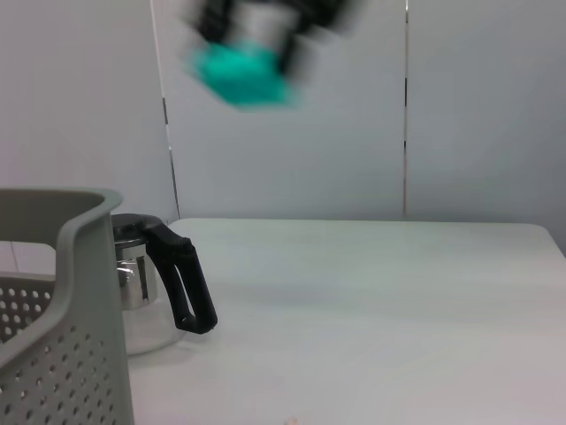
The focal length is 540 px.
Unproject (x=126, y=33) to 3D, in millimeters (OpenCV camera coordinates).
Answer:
(-211, -258, 765)

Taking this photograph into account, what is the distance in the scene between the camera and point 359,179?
83.7 cm

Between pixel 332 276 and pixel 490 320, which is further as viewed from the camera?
pixel 332 276

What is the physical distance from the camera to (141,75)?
2.637 ft

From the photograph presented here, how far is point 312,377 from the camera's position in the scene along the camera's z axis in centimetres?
45.2

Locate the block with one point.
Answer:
(243, 73)

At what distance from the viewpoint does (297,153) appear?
2.778 feet

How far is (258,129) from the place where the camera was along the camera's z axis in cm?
84.8

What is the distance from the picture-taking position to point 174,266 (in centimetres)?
48.7

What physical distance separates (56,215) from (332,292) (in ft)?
1.120

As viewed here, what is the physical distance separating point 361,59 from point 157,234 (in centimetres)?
45.0

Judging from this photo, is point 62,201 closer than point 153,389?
Yes

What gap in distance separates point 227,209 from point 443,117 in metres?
0.369

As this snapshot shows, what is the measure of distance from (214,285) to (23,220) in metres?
0.313

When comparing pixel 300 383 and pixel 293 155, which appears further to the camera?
pixel 293 155

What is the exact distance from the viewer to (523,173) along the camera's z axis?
77.9 centimetres

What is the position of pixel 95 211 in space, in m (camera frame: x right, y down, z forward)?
(-0.093, -0.003, 0.279)

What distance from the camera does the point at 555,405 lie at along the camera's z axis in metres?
0.400
